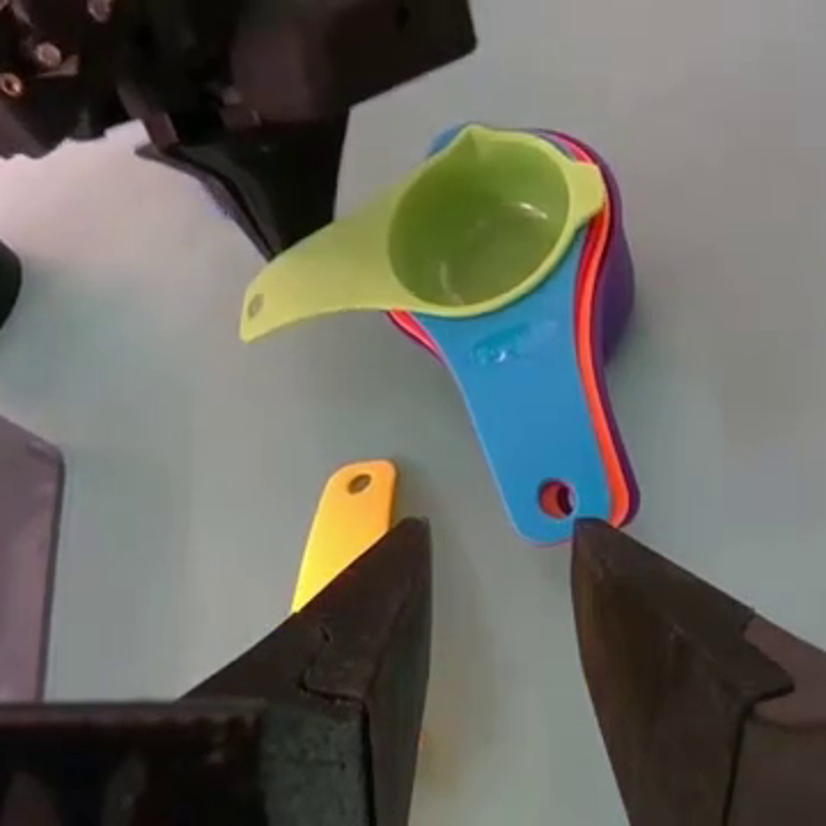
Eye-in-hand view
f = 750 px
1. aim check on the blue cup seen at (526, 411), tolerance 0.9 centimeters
nope
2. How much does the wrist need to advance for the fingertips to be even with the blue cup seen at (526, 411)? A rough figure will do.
0.10 meters
